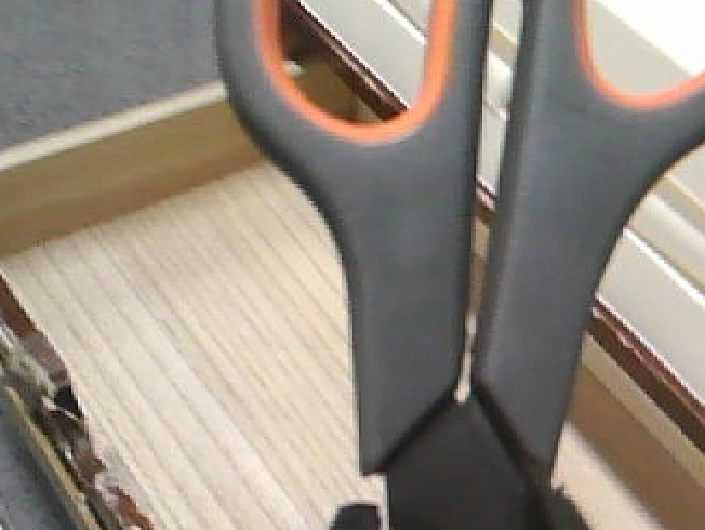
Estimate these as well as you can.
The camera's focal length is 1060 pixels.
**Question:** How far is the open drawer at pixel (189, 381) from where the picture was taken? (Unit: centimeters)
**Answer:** Its depth is about 47.0 centimeters.

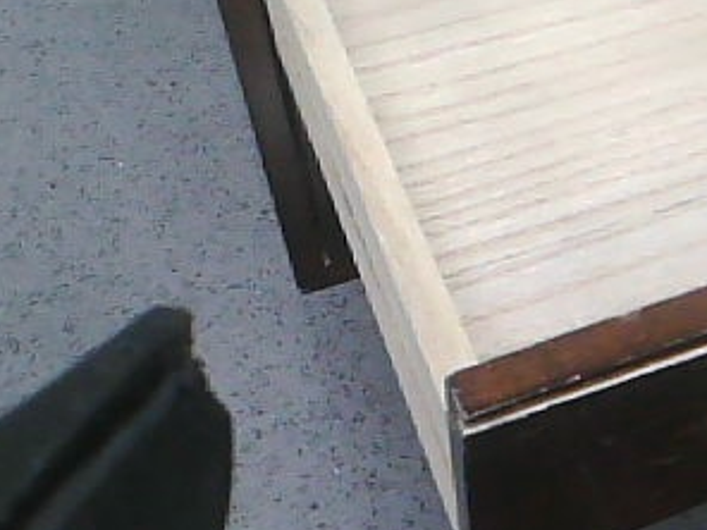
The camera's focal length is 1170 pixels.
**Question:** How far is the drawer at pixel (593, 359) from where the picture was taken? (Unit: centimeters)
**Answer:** Its depth is about 20.1 centimeters.

